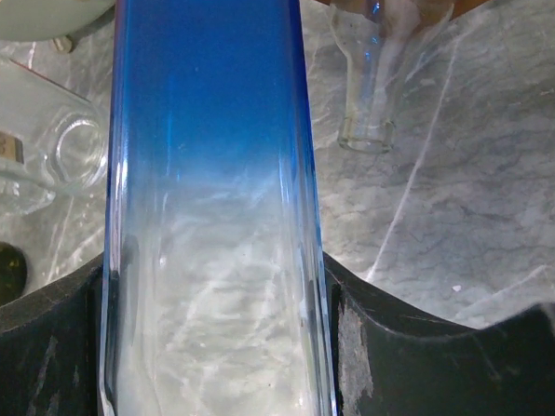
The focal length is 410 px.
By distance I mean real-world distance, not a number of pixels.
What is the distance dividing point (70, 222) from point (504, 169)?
366 mm

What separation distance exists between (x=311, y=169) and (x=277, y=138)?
0.043ft

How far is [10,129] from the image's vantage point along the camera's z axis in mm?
282

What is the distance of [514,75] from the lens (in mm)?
264

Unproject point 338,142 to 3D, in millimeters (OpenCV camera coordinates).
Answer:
(43, -47, 296)

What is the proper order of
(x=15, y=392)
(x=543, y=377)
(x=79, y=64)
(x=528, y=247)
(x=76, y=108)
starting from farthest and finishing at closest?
(x=79, y=64), (x=76, y=108), (x=528, y=247), (x=15, y=392), (x=543, y=377)

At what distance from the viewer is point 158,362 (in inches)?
3.93

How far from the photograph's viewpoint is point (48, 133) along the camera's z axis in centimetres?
31.3

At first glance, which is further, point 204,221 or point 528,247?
point 528,247

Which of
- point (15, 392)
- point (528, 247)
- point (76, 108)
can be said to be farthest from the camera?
point (76, 108)

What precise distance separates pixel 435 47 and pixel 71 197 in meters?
0.345

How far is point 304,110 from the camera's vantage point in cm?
11.9

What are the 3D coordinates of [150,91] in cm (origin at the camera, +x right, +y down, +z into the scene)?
(-3.7, -3.4, 11.5)

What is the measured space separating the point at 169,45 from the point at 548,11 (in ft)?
0.839

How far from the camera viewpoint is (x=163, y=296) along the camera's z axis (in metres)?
0.102

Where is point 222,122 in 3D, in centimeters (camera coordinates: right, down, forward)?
(-1.6, -2.4, 11.4)

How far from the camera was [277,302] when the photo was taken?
10.5cm

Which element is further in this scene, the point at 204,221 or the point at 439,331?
the point at 204,221

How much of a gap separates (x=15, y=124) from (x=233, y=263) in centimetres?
26.6

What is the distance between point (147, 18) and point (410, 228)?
0.679 ft

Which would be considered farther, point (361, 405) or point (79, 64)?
point (79, 64)

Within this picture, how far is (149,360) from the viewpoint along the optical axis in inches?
3.92

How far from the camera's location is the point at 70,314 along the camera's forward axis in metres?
0.094
